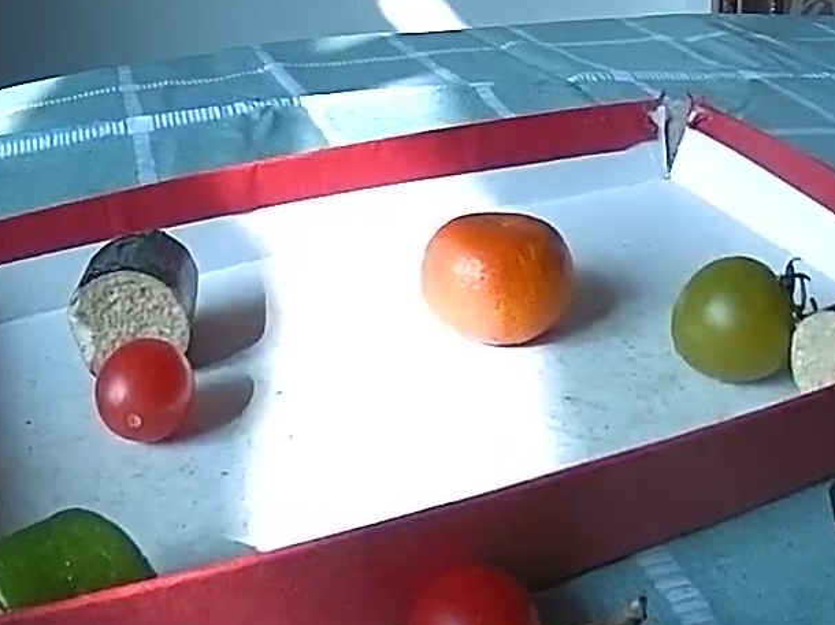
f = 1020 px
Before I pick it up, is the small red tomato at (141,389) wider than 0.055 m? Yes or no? no
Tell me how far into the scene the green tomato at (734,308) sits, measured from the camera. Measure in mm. ~249 mm
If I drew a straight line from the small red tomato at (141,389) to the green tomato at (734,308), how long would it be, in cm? ~15.6 cm
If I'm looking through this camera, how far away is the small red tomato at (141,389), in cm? ~25.0 cm
